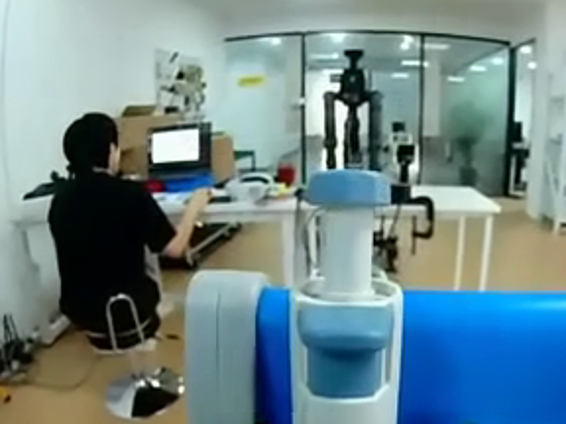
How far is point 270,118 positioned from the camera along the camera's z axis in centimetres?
571.8

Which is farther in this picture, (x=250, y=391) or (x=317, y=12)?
(x=317, y=12)

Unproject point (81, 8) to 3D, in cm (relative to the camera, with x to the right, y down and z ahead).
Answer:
(-158.4, -157.4, 264.9)

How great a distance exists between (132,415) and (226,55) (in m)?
5.174

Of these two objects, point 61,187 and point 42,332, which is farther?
point 42,332

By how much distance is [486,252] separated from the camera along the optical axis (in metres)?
1.522

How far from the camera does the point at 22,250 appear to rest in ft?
7.354

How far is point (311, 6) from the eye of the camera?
4955 mm

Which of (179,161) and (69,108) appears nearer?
(179,161)

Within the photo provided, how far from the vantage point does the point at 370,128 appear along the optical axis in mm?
2930

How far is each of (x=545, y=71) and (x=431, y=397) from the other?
479.6 centimetres

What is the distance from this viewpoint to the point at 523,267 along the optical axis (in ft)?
8.860

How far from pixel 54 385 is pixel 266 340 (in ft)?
6.938

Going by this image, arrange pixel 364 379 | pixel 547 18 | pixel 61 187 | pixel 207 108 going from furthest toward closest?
pixel 207 108 > pixel 547 18 > pixel 61 187 > pixel 364 379

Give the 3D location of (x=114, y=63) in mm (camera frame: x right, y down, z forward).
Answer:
(-1449, -1274, 3187)

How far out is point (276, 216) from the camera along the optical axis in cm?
162.0

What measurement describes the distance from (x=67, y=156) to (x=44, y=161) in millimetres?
1398

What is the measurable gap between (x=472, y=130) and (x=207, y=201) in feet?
15.060

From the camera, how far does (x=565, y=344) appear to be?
94mm

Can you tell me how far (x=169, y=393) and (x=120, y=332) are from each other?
0.419 meters

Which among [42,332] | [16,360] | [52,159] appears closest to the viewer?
[16,360]

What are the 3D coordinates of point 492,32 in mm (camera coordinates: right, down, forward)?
(2638, -2540, 4752)

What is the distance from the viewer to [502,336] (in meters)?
0.099
